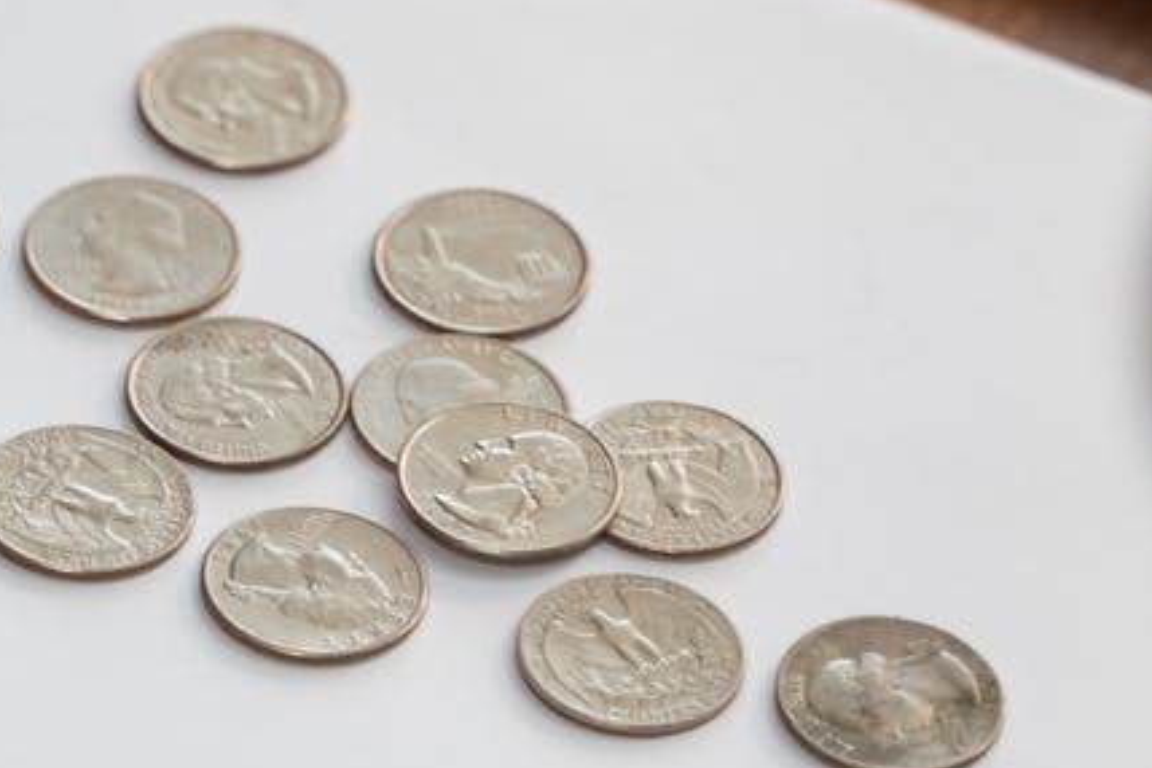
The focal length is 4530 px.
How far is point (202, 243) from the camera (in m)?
0.55
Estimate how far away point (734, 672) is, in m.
0.50
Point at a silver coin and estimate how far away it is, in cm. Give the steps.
Position in the image: (890, 696)
Opposite edges: (782, 678), (997, 718)
Size in the image = sqrt((997 - 782)**2 + (718 - 678)**2) = 219 px
Real size ~ 2.4 cm
Depth = focal length * real size / size in the image = 4530 * 2.4 / 219 = 49.6 cm
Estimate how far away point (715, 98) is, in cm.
56.7
